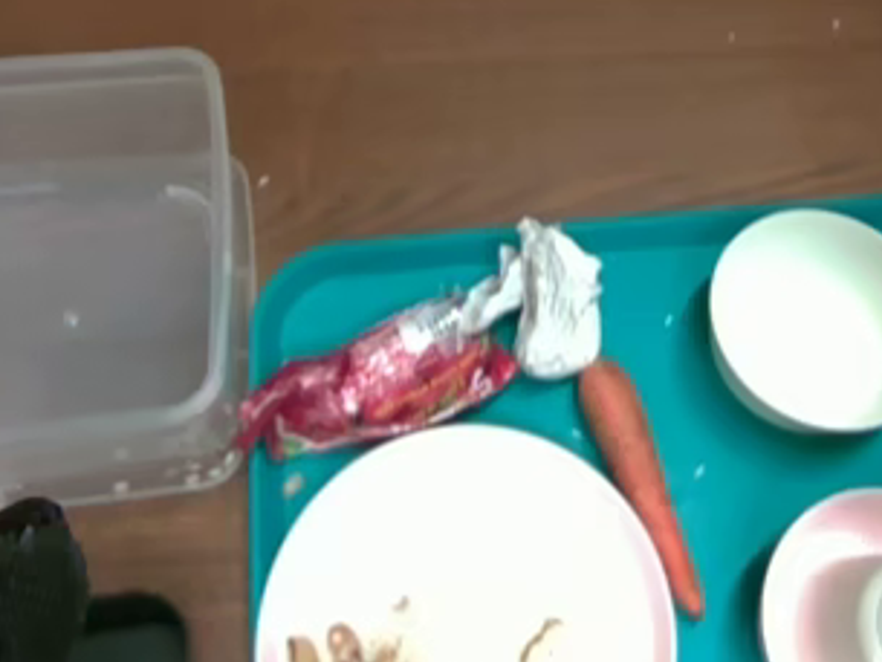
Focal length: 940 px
Would choosing the red wrapper be an error if the request was for whichever of the red wrapper and the carrot is further right in the image? -> yes
Viewed from the camera, which direction does the red wrapper move if it trades places with the carrot: left or right? -> right
